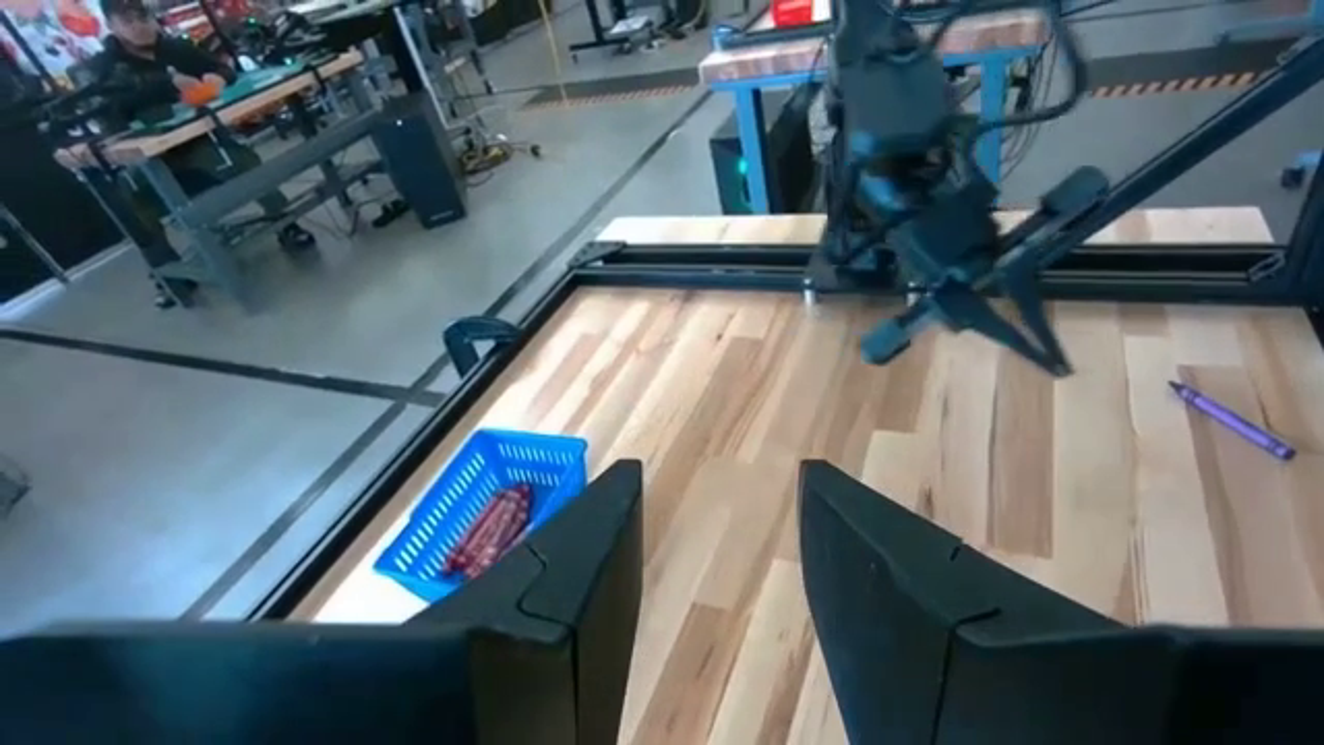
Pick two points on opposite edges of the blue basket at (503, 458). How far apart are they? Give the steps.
Real span ≈ 16.2 cm
Edges: (390, 576), (557, 437)
Apparent span = √((557 - 390)² + (576 - 437)²) = 217 px
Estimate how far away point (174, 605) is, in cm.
180.7
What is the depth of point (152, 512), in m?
2.170
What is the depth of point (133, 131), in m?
2.704
